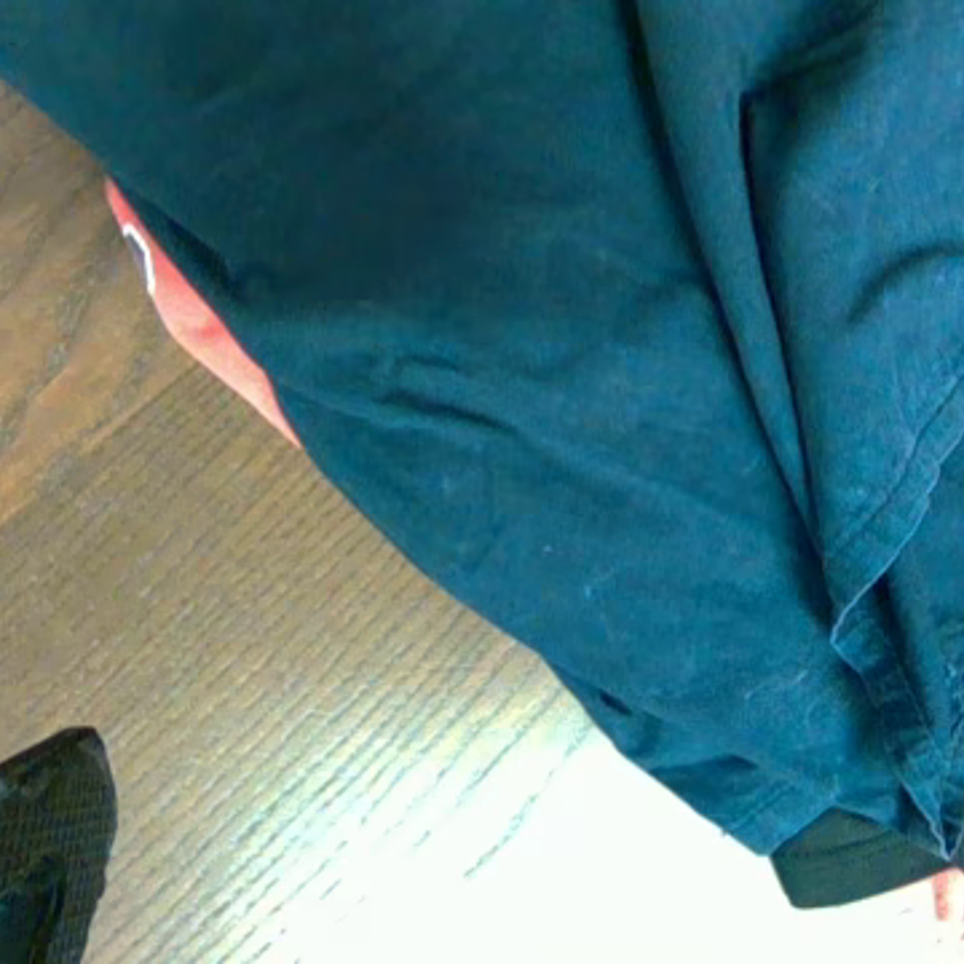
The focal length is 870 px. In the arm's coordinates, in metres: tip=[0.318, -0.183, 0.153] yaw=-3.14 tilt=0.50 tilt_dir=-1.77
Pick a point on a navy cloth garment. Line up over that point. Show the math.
Navy cloth garment: at (729, 293)
Where the gripper would land: (474, 630)
Error right in the image ≈ 0.059 m
Error up in the image ≈ 0.088 m
Image right, in the arm's axes = (cos(yaw), sin(yaw)) = (cos(-3.14), sin(-3.14)) = (-1.000, -0.002)
Image up, in the arm's axes = (-sin(yaw), cos(yaw)) = (0.002, -1.000)
Move = error right × image right + error up × image up = 0.059 × (-1.000, -0.002) + 0.088 × (0.002, -1.000) = (-0.059, -0.088) m
Goal = tip + move = (0.318, -0.183) + (-0.059, -0.088) = (0.259, -0.271) m
Length of the move = √((-0.059)² + (-0.088)²) = 0.106 m
Lined up to begin with (within 0.02 m)? 0.106 ≥ 0.02, so no
